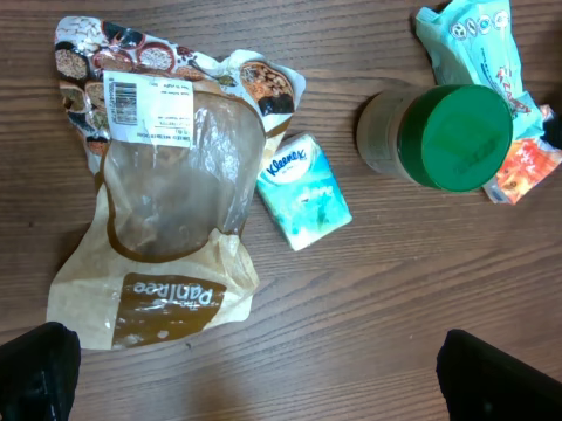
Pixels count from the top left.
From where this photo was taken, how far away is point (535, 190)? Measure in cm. It's about 38 centimeters away.
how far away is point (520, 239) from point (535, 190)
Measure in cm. Looks like 5 centimeters.
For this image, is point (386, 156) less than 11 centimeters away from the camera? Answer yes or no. no
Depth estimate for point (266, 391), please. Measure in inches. Somewhere near 14 inches.
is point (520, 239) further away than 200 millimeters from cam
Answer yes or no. yes
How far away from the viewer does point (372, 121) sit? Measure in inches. It's roughly 11 inches from the lens.
